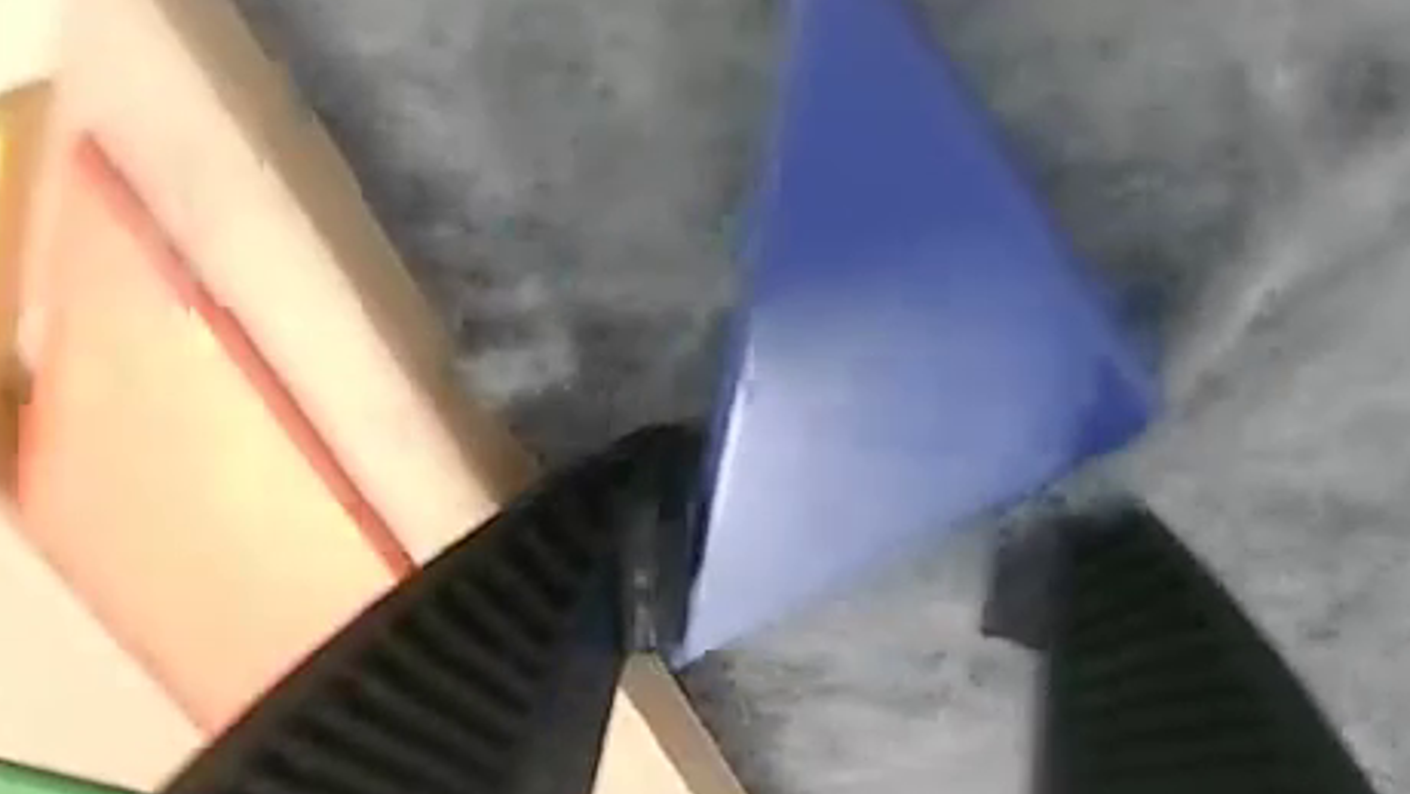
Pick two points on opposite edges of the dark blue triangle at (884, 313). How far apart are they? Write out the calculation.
Real size ≈ 3.3 cm
Opposite edges: (739, 276), (1148, 380)
Size in the image = sqrt((1148 - 739)^2 + (380 - 276)^2) = 422 px
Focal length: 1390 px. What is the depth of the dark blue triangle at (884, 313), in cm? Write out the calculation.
Depth = focal length * real size / size in the image = 1390 * 3.3 / 422 = 10.9 cm
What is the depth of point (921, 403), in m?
0.111
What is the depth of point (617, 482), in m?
0.115
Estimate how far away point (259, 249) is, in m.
0.104
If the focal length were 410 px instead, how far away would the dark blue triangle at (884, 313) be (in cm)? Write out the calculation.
Depth = focal length * real size / size in the image = 410 * 3.3 / 422 = 3.2 cm
